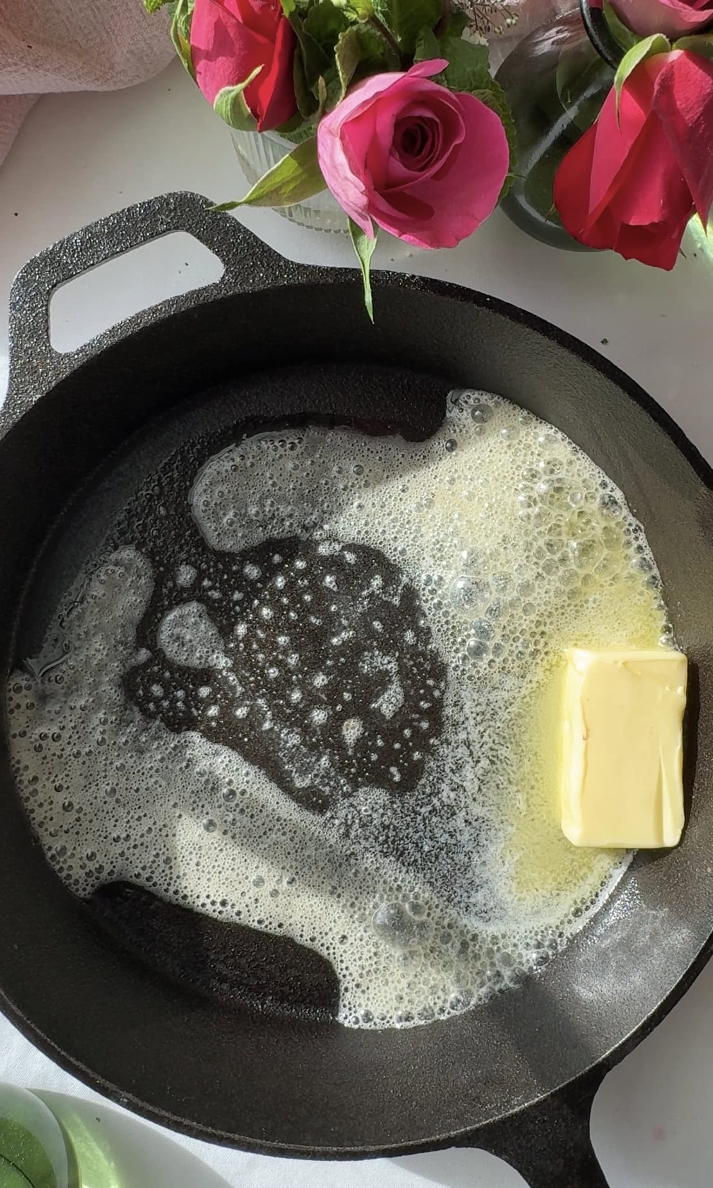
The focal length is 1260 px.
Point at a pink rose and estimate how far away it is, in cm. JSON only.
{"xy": [412, 157], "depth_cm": 35.7}
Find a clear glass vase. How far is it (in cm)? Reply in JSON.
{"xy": [552, 117], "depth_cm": 42.8}
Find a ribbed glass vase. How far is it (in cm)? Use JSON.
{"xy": [268, 157], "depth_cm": 44.2}
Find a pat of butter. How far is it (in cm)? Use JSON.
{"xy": [623, 749], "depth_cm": 45.7}
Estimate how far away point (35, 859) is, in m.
0.487
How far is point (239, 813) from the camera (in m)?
0.488
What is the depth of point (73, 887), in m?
0.489
